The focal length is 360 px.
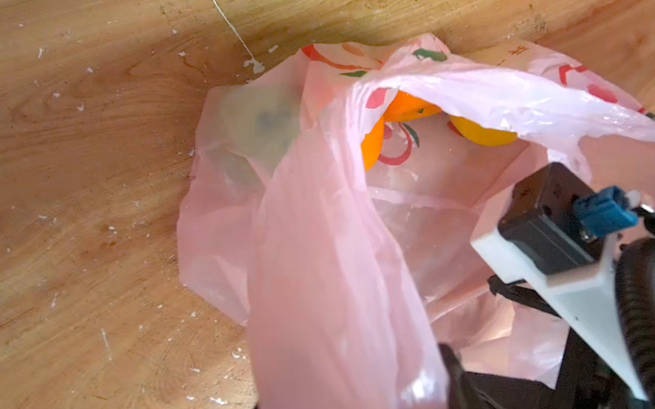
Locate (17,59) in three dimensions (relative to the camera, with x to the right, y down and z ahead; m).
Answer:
(-0.220, -0.099, 0.274)

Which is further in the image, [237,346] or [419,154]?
[419,154]

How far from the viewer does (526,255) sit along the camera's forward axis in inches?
6.50

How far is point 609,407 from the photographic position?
171mm

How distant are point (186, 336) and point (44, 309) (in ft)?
0.29

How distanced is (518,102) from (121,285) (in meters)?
0.28

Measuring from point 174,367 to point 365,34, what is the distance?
11.59 inches

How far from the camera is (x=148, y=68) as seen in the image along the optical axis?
0.952ft

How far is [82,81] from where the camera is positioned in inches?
11.08

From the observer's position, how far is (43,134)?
0.903ft

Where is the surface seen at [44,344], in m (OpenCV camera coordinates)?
(-0.181, 0.082, 0.270)

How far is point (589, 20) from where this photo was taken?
384 millimetres

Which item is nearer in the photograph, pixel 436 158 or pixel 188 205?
pixel 188 205

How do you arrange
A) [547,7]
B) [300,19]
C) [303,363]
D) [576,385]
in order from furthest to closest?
1. [547,7]
2. [300,19]
3. [576,385]
4. [303,363]

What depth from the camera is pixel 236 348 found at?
0.29 metres

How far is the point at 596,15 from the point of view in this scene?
0.39 meters

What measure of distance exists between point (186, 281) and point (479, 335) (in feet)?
0.77

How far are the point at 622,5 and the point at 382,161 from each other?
386mm

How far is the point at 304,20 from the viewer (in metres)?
0.32

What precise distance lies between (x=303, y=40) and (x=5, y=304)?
0.895 feet

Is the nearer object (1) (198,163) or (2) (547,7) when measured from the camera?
(1) (198,163)

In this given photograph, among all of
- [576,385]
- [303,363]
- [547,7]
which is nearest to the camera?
[303,363]

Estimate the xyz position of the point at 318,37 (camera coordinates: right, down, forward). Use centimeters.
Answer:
(-0.7, -14.2, 31.8)
